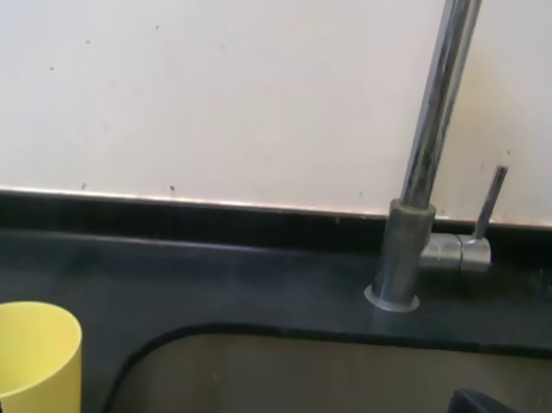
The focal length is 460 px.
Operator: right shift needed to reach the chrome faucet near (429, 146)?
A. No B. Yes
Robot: B
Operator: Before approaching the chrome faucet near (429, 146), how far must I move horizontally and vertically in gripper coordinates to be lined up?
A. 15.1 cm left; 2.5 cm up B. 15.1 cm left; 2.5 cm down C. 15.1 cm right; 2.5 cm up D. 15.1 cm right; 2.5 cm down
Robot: D
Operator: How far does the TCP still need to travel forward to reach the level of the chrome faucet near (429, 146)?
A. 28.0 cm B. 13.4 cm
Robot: A
